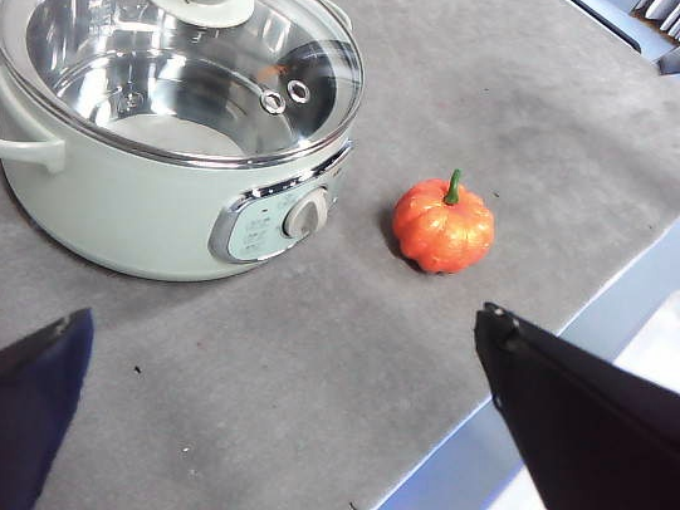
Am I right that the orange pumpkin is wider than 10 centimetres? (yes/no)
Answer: No.
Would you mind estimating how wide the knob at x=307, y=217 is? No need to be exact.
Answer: 3 centimetres.
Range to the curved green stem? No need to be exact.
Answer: 46 centimetres.
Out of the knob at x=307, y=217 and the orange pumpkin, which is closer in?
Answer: The knob.
